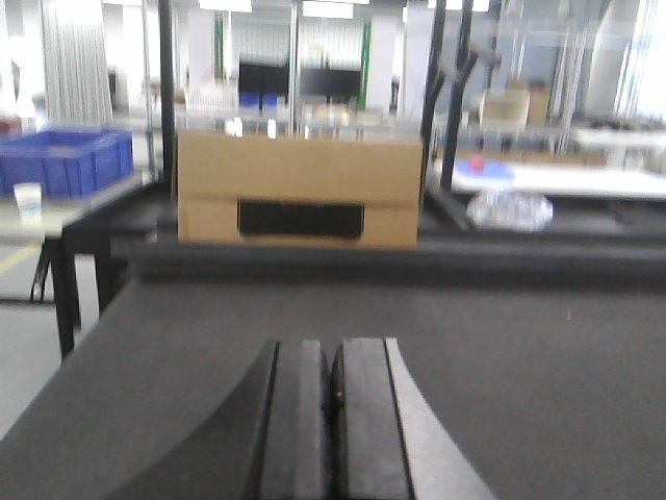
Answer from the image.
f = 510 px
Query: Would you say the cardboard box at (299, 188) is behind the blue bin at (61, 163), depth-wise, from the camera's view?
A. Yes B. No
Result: B
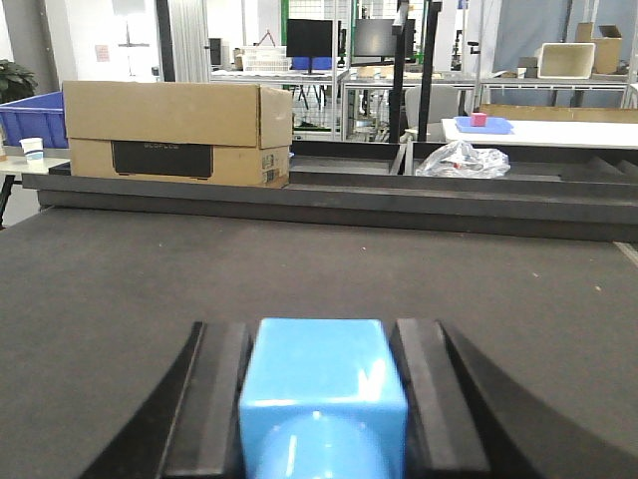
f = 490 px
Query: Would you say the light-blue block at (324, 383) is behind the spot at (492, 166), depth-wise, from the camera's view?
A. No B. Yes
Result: A
